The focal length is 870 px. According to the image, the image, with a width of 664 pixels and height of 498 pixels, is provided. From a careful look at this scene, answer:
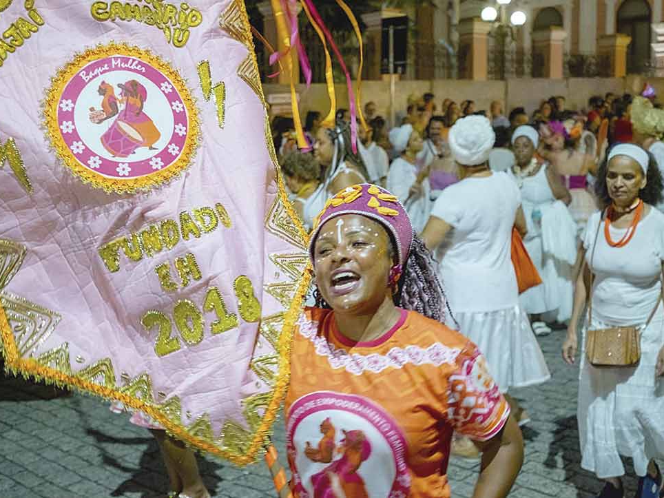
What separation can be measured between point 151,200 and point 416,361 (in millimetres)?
982

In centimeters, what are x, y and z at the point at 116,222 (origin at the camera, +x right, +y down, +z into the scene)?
(-67, -8, 272)

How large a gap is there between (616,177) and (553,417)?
2.17m

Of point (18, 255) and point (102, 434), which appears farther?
point (102, 434)

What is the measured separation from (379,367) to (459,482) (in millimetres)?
2846

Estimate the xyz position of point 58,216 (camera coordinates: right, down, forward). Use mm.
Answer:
(-859, -102, 2741)

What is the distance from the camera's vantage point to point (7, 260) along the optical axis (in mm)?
2752

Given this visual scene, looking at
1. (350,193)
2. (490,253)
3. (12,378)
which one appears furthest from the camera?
(12,378)

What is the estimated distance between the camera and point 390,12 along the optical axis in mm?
19174

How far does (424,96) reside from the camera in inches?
672

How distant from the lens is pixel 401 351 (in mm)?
2404

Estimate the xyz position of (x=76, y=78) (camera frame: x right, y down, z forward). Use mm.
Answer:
(-796, -533, 2724)

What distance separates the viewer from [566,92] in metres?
24.5

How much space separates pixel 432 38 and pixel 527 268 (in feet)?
90.4

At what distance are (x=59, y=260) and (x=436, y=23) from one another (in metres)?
31.5

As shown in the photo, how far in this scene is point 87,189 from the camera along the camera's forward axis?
8.87ft

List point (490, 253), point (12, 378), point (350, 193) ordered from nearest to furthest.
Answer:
point (350, 193) < point (490, 253) < point (12, 378)

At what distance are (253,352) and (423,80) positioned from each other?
19711 mm

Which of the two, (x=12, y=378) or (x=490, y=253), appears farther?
(x=12, y=378)

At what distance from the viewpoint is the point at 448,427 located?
245 centimetres

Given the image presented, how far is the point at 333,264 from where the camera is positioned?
2.40 metres

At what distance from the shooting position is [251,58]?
3.00 meters
